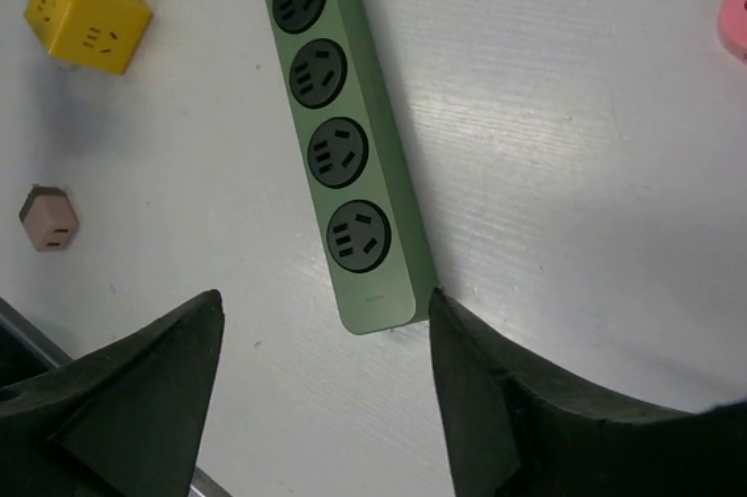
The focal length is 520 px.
Operator: Given the gripper's current pointing direction, how far ahead of the fingertips is the pink plug seen at 733,13?
Robot: 103 millimetres
Operator: Do I correct left or right to get aligned with the pink plug seen at 733,13?
Robot: right
